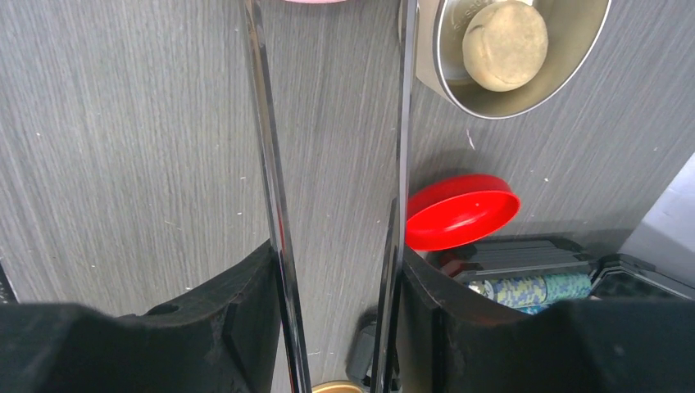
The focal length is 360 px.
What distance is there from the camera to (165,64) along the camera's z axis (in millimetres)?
222

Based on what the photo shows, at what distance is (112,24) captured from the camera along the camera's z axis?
20.3 cm

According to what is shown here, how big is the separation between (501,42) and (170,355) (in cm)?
25.6

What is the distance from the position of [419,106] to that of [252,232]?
0.179 meters

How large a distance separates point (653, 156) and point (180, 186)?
50.8cm

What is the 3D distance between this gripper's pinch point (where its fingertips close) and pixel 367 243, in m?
0.214

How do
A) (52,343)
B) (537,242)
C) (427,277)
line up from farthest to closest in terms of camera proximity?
1. (537,242)
2. (427,277)
3. (52,343)

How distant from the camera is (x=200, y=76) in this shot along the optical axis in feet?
0.759

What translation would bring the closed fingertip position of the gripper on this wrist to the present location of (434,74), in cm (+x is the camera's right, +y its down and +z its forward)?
(5.7, -9.4, 6.1)

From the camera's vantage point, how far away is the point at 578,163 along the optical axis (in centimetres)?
38.1

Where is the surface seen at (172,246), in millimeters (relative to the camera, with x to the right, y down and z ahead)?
(-144, 39, 298)

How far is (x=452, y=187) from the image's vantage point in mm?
281

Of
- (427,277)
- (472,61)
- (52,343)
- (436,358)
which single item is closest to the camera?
(52,343)

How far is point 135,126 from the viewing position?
23.7 centimetres

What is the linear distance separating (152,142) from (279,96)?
0.308ft

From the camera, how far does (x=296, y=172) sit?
0.291m

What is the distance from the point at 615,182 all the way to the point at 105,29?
20.32 inches

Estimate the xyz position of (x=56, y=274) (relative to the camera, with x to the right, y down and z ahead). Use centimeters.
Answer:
(-23.0, 5.9, 28.2)

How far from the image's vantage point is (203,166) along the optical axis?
26.6 cm

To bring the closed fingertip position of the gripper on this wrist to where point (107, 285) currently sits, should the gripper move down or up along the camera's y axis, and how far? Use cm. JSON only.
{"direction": "down", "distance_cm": 5.5}

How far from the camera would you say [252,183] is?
0.286 metres

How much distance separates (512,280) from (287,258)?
321 mm

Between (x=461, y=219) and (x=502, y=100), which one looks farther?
(x=461, y=219)

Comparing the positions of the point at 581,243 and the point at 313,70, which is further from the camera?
the point at 581,243

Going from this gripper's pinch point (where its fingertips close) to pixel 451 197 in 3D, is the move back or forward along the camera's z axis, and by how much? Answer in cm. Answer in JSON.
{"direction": "forward", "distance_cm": 12.6}

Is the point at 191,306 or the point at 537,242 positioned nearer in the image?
the point at 191,306

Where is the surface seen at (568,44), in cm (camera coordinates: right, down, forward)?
(15.2, -10.6, 23.7)
